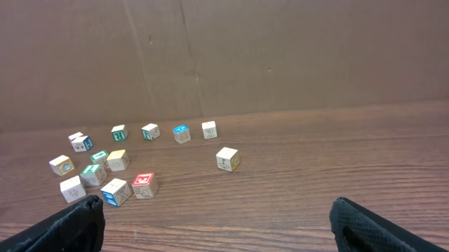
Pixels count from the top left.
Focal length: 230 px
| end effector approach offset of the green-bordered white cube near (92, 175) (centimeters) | 27 |
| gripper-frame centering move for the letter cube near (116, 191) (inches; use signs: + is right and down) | (-7, 7) |
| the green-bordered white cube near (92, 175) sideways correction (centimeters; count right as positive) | -24 |
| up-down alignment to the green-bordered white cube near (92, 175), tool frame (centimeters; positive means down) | 19 |
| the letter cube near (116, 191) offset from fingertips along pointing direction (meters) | 0.21 |
